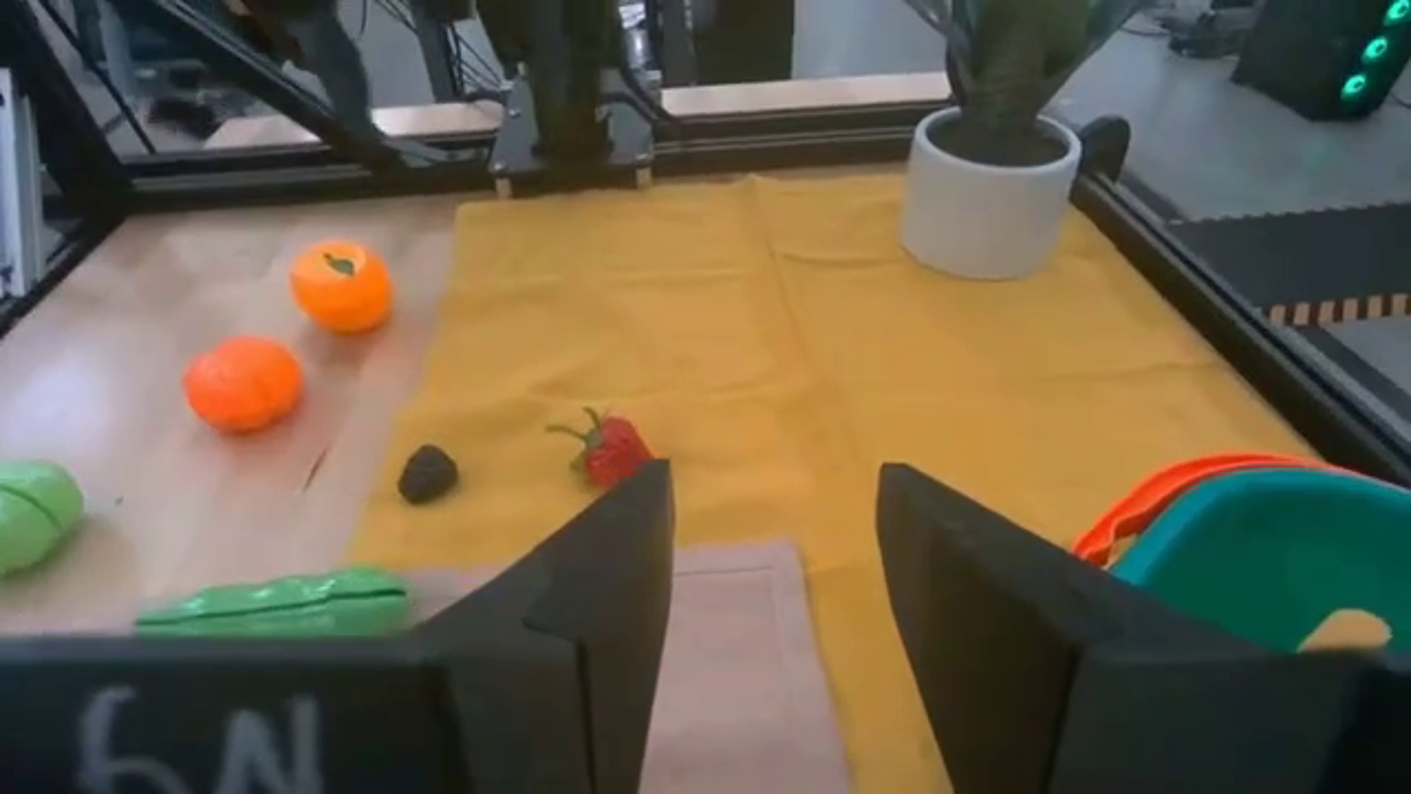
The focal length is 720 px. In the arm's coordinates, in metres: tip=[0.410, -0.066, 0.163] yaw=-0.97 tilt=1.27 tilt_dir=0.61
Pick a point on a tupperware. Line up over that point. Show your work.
Tupperware: pixel (1257, 552)
Where the gripper would land: below the picture
Offset right in the picture ≈ 0.161 m
Offset up in the picture ≈ 0.070 m
Picture right, in the arm's axes = (cos(yaw), sin(yaw)) = (cos(-0.97), sin(-0.97)) = (0.565, -0.825)
Picture up, in the arm's axes = (-sin(yaw), cos(yaw)) = (0.825, 0.565)
Move = offset right × picture right + offset up × picture up = 0.161 × (0.565, -0.825) + 0.070 × (0.825, 0.565) = (0.149, -0.093) m
New position = tip + move = (0.410, -0.066) + (0.149, -0.093) = (0.559, -0.159) m
Length of the move = √(0.149² + (-0.093)²) = 0.176 m
Lined up already (within 0.02 m)? 0.176 ≥ 0.02, so no
